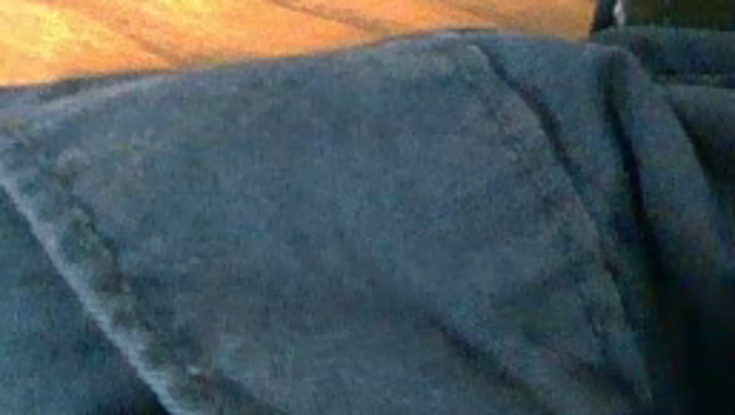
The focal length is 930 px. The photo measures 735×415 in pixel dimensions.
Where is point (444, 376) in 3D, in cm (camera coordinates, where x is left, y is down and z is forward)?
(-0.7, 1.5, 8.0)

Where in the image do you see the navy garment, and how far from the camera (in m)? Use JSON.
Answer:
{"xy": [436, 350], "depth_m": 0.081}

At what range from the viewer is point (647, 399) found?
0.084 meters

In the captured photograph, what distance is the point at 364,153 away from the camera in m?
0.085

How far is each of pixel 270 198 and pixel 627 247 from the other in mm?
34

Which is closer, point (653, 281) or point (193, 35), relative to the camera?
point (653, 281)

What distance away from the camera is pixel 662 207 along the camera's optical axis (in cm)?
8.8

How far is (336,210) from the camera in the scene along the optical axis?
0.083 m

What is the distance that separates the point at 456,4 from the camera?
0.144 metres

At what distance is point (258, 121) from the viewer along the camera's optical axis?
0.086 meters

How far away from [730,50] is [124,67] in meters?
0.087

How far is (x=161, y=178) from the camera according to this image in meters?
0.083

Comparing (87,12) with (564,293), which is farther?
(87,12)

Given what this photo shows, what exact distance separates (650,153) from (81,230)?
53 mm

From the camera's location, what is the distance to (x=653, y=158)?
89 mm

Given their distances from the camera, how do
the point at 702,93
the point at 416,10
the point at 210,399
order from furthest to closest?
the point at 416,10 > the point at 702,93 > the point at 210,399

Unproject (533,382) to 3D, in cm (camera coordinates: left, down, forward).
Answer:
(-1.5, 1.5, 8.2)

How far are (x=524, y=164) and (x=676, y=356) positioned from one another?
0.077 ft
